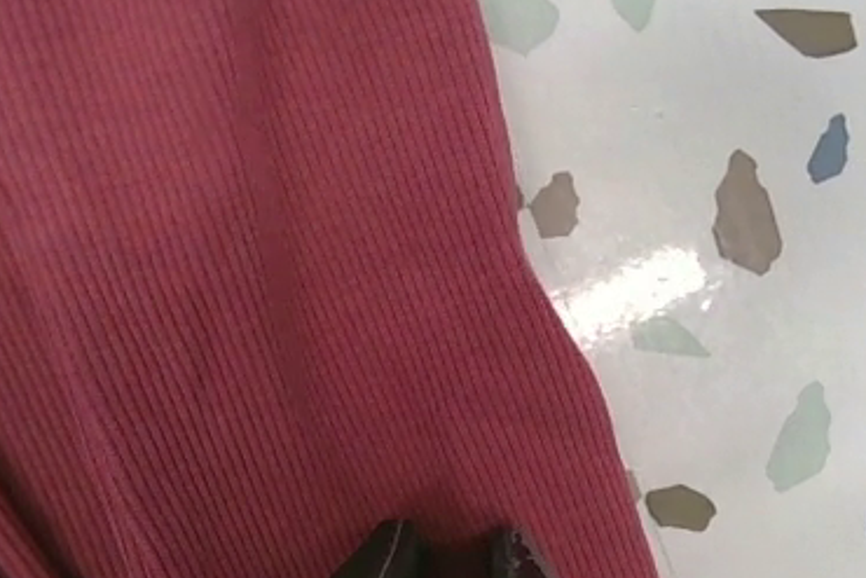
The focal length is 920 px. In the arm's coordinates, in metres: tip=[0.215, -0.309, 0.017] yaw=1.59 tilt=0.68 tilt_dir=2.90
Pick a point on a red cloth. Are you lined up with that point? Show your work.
Red cloth: at (139, 289)
Spot straight below the gripper: (452, 539)
Error right in the picture ≈ -0.044 m
Error up in the picture ≈ 0.042 m
Picture right, in the arm's axes = (cos(yaw), sin(yaw)) = (cos(1.59), sin(1.59)) = (-0.019, 1.000)
Picture up, in the arm's axes = (-sin(yaw), cos(yaw)) = (-1.000, -0.019)
Move = error right × picture right + error up × picture up = -0.044 × (-0.019, 1.000) + 0.042 × (-1.000, -0.019) = (-0.041, -0.045) m
Target = tip + move = (0.215, -0.309) + (-0.041, -0.045) = (0.174, -0.354) m
Distance to move = √((-0.041)² + (-0.045)²) = 0.061 m
Lined up (within 0.02 m)? 0.061 ≥ 0.02, so no
